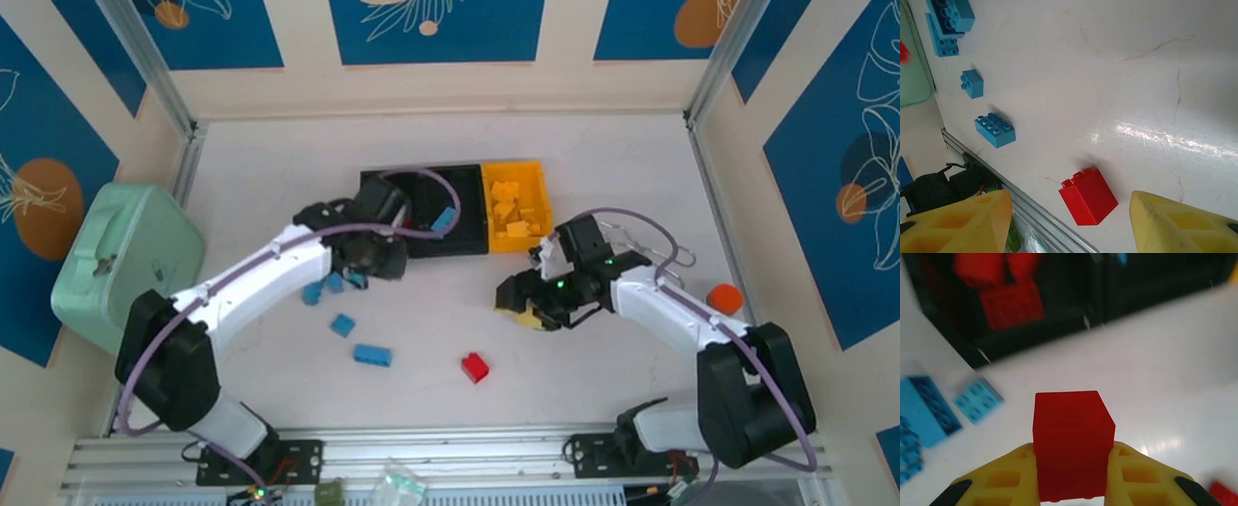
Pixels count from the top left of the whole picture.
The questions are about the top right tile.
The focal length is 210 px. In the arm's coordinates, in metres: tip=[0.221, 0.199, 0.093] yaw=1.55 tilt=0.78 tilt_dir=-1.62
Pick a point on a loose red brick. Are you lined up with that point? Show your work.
Loose red brick: pixel (1088, 196)
Where the gripper would land if it went straight down: (1151, 139)
Offset right in the image: about -0.035 m
Offset up in the image: about -0.061 m
Image right, in the arm's axes = (cos(yaw), sin(yaw)) = (cos(1.55), sin(1.55)) = (0.021, 1.000)
Image up, in the arm's axes = (-sin(yaw), cos(yaw)) = (-1.000, 0.021)
Move = offset right * image right + offset up * image up = -0.035 * (0.021, 1.000) + (-0.061) * (-1.000, 0.021) = (0.060, -0.036) m
Target = tip + move = (0.221, 0.199) + (0.060, -0.036) = (0.281, 0.163) m
Length of the move = sqrt(0.060^2 + (-0.036)^2) = 0.070 m
Lined up (within 0.02 m)? 0.070 >= 0.02, so no
